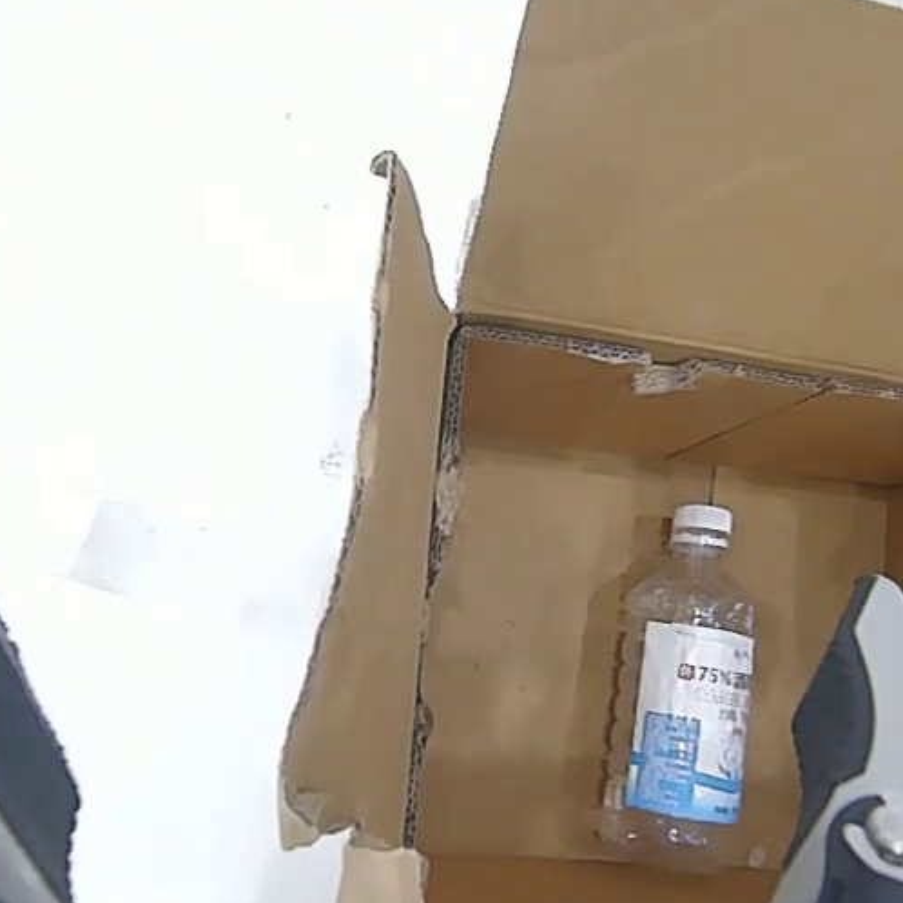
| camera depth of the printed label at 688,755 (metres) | 0.409 |
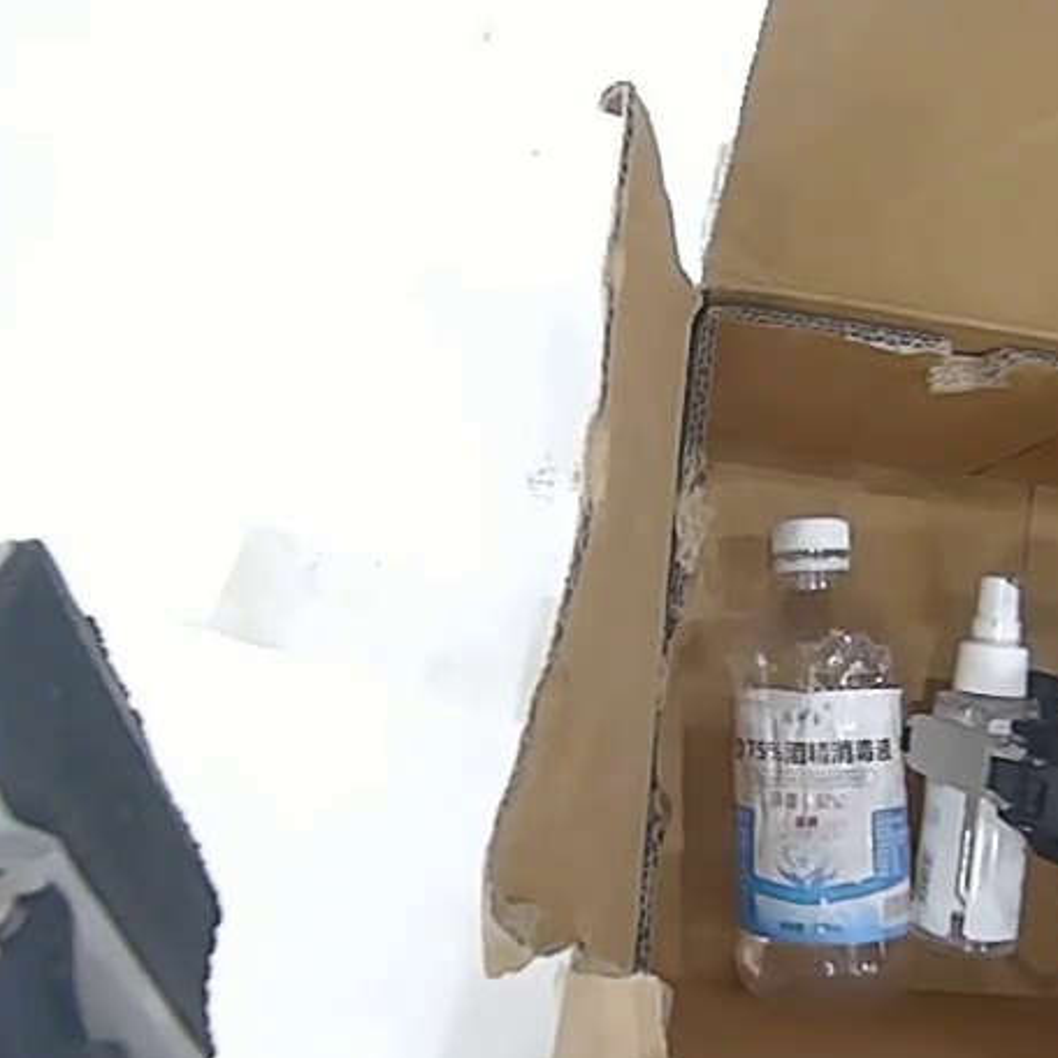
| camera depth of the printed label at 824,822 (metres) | 0.385 |
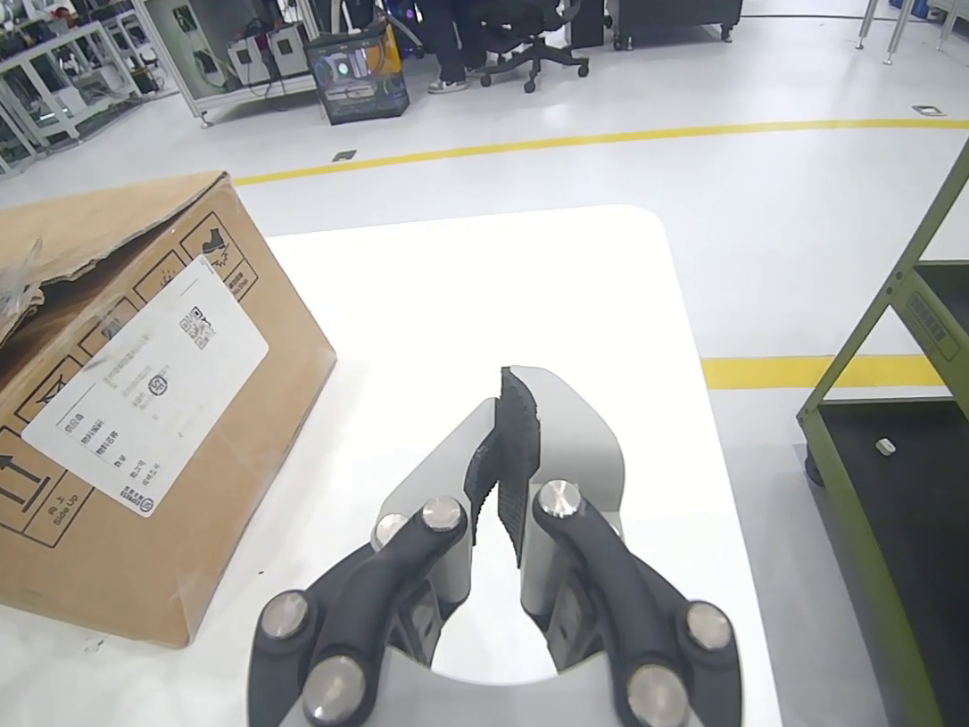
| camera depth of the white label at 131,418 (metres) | 0.204 |
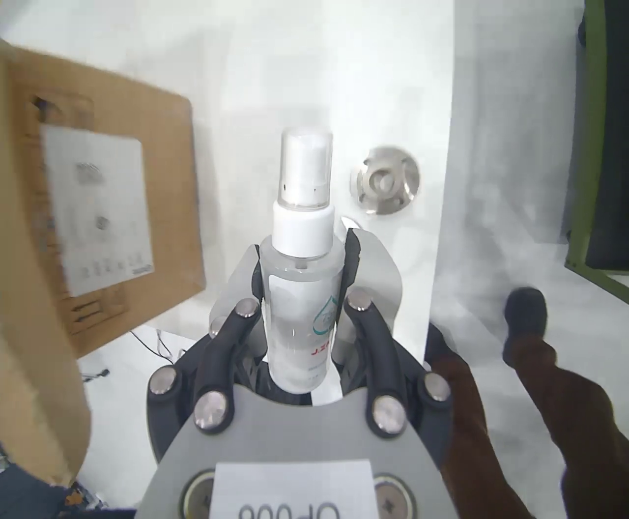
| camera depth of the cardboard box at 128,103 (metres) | 0.187 |
